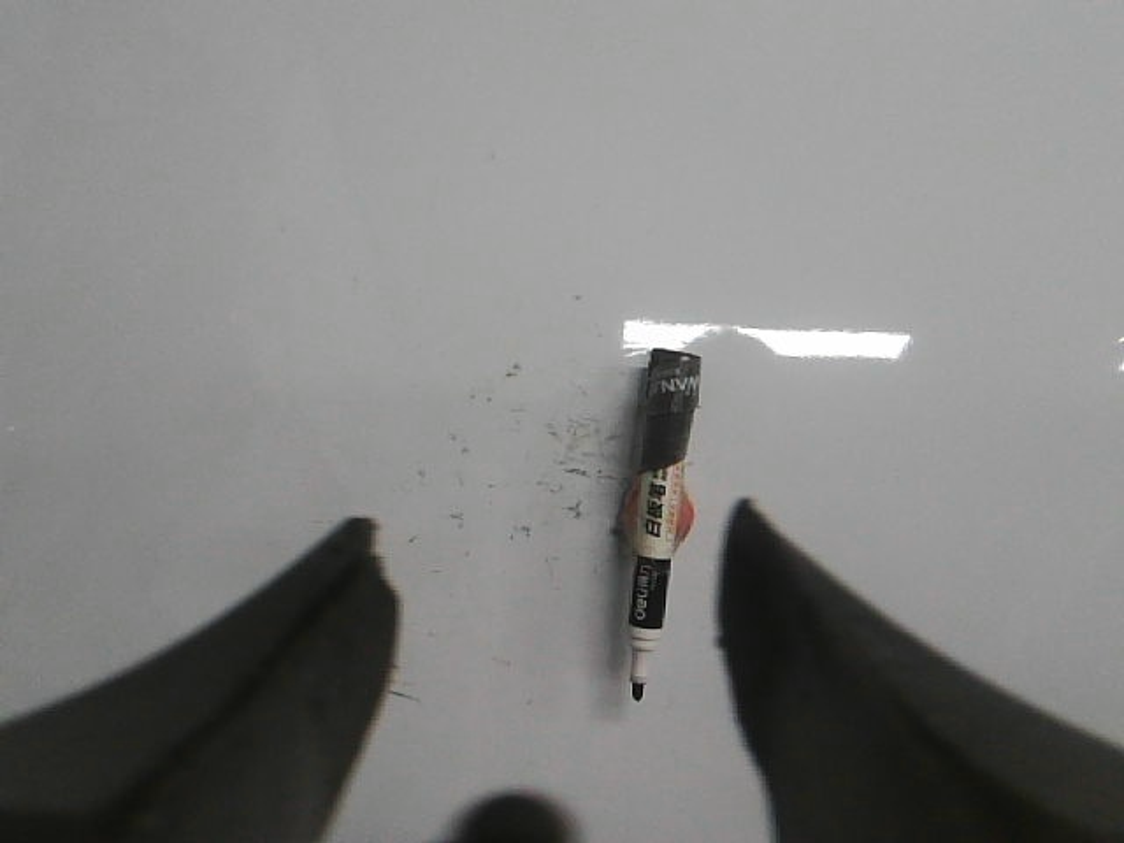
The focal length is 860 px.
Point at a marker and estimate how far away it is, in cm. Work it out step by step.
Pixel: (661, 518)
Opposite edges: (652, 651), (667, 349)
Apparent span = √((667 − 652)² + (651 − 349)²) = 302 px
Real span ≈ 12.0 cm
Distance = focal length × real span ÷ apparent span = 860 × 12.0 ÷ 302 = 34.2 cm
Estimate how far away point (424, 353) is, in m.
0.37
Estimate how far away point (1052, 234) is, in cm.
36.7
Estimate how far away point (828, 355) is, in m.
0.37
